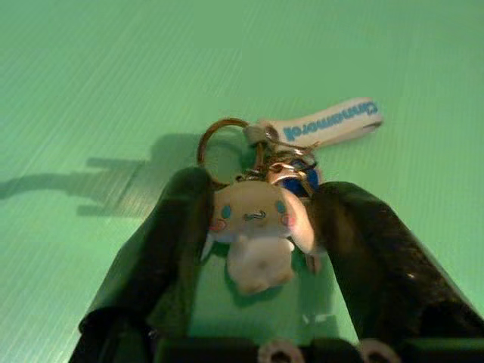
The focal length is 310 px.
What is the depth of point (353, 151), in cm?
13.3
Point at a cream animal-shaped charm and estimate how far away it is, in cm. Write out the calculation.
Location: (255, 213)
Endpoints: (215, 197), (290, 264)
Size in the image = sqrt((290 - 215)^2 + (264 - 197)^2) = 101 px
Actual size ≈ 3.3 cm
Distance from the camera = focal length * actual size / size in the image = 310 * 3.3 / 101 = 10.1 cm
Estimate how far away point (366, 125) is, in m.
0.13
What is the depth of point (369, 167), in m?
0.13
